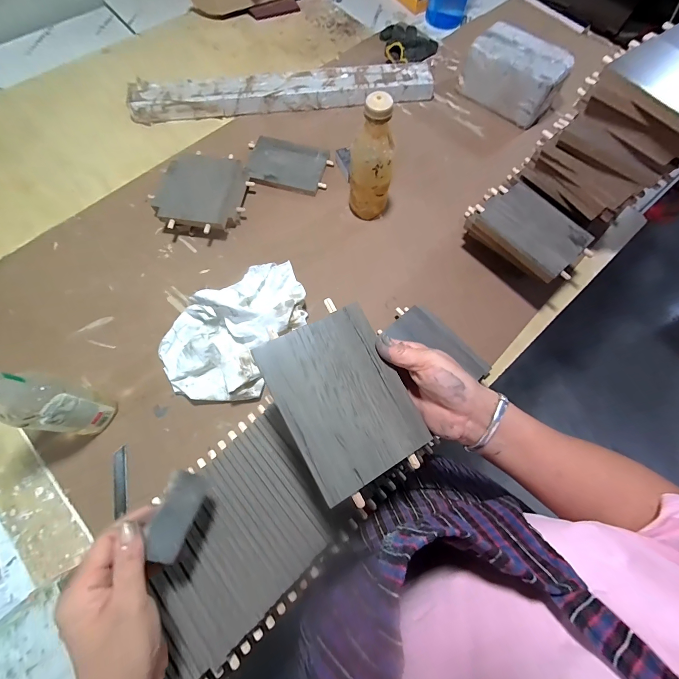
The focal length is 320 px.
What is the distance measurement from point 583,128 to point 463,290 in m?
0.29

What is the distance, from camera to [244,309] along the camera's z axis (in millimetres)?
462

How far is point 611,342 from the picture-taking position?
145.5 centimetres

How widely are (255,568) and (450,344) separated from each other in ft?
1.31

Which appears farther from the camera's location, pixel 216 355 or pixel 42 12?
pixel 42 12

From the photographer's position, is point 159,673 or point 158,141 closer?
point 159,673

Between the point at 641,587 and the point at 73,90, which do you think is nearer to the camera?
the point at 641,587

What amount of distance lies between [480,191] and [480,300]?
22.6 centimetres

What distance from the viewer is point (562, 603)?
0.576 ft

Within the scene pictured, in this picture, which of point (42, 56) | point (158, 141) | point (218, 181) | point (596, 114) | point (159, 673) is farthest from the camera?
point (42, 56)

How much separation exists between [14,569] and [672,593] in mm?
677

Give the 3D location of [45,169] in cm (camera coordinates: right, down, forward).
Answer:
(-60.5, -35.0, 66.4)

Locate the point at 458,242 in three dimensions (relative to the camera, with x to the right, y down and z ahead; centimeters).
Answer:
(22.9, -18.7, 62.1)

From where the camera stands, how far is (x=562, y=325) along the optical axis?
1494 mm

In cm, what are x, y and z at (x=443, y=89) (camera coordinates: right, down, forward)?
(25.3, -60.8, 78.6)

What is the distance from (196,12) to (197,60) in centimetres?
20.1

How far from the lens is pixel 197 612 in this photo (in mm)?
318

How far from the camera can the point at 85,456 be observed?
46.9 centimetres

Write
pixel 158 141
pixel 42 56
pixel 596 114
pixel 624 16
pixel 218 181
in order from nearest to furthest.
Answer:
1. pixel 596 114
2. pixel 218 181
3. pixel 158 141
4. pixel 42 56
5. pixel 624 16

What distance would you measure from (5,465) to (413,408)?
23.25 inches

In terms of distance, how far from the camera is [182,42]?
0.82 meters

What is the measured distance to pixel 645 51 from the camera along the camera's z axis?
20.58 inches

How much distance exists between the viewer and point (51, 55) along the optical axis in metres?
0.82
